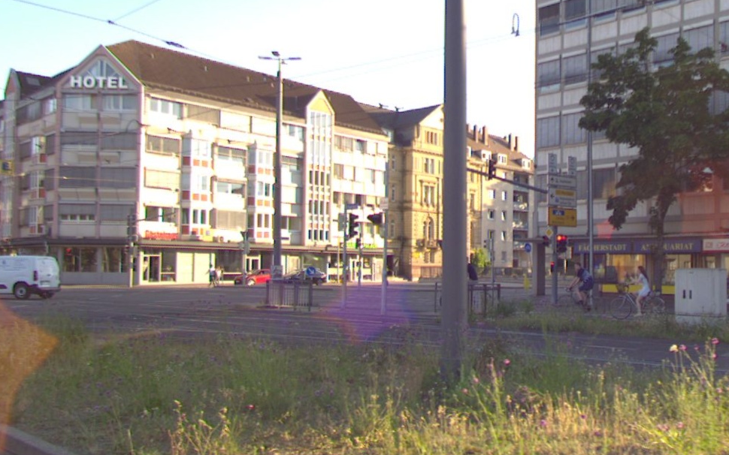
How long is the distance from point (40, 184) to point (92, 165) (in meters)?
6.80

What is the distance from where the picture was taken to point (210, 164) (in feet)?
237

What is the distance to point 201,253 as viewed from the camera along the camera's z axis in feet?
233

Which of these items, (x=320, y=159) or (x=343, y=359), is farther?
(x=320, y=159)

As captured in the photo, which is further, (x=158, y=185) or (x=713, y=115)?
(x=158, y=185)

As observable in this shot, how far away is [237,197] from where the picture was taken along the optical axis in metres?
75.4

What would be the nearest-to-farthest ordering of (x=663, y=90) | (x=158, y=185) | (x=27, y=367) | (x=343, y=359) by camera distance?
(x=27, y=367) → (x=343, y=359) → (x=663, y=90) → (x=158, y=185)

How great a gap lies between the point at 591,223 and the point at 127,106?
50688 mm

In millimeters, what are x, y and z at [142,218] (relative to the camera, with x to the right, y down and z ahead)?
(-18373, -731, 67402)

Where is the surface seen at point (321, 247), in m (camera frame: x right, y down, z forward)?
(-4.18, 2.06, 79.69)

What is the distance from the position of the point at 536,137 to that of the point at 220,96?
41530mm

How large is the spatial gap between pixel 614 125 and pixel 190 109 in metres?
49.4

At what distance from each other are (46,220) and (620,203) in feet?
176

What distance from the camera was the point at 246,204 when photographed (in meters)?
74.6

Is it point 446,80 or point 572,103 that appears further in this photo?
point 572,103

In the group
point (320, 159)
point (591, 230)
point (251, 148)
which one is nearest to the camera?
point (591, 230)

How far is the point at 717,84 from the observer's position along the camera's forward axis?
2749 cm

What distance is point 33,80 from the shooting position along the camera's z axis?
7860cm

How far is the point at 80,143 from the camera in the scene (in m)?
67.5

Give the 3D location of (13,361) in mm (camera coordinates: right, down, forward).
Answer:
(-4056, 1544, 9595)

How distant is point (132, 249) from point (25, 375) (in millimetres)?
59518

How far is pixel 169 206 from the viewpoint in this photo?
227 feet

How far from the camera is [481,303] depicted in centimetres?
2105
